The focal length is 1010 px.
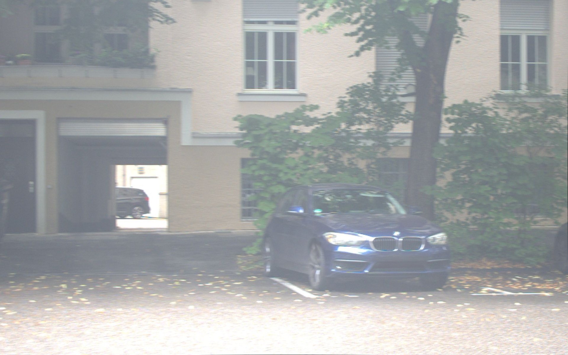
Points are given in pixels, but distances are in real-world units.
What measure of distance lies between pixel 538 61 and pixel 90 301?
18.7 m

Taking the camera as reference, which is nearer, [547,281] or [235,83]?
[547,281]

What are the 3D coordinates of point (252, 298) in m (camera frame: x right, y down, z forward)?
(-0.36, 1.49, 12.21)

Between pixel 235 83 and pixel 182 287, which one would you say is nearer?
pixel 182 287

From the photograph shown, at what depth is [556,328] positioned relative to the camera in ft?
31.0

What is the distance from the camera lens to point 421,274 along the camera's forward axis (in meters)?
12.5

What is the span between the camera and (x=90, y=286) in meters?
13.8

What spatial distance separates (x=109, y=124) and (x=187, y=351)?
15409 mm

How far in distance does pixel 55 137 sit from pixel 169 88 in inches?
110

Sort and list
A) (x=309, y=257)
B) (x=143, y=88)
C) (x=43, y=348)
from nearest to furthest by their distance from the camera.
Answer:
(x=43, y=348) < (x=309, y=257) < (x=143, y=88)

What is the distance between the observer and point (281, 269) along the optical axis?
15410mm

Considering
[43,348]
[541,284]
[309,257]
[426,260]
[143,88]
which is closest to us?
[43,348]

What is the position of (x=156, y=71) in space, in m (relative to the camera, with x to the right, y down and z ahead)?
(-2.84, -2.31, 23.03)

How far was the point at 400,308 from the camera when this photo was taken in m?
11.1

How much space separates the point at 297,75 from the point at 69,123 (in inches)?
255

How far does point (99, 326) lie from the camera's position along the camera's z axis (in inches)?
379

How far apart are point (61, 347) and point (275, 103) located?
1538cm

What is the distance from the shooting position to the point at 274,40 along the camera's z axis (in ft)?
87.2

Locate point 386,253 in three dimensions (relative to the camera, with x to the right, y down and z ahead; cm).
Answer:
(129, 97, 1246)

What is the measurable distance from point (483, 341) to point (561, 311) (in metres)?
2.41

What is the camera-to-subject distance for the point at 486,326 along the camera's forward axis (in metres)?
9.64

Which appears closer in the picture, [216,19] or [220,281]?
[220,281]

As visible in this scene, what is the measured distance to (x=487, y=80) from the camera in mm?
24004
